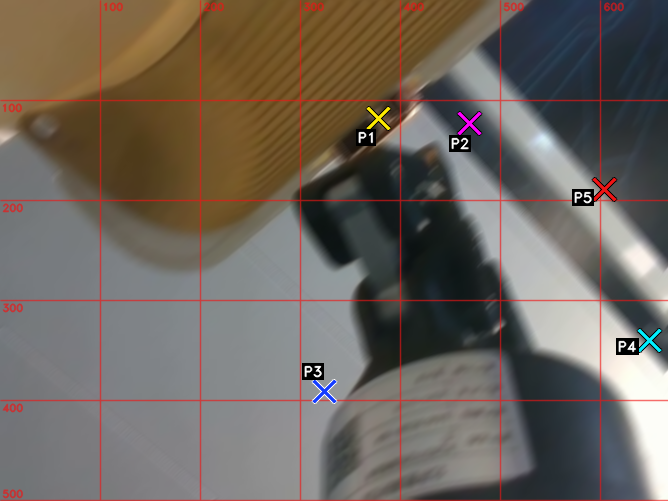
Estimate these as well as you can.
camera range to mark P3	1.3 m
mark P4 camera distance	2.2 m
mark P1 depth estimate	0.3 m
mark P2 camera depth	1.9 m
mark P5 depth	2.2 m
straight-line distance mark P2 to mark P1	1.7 m
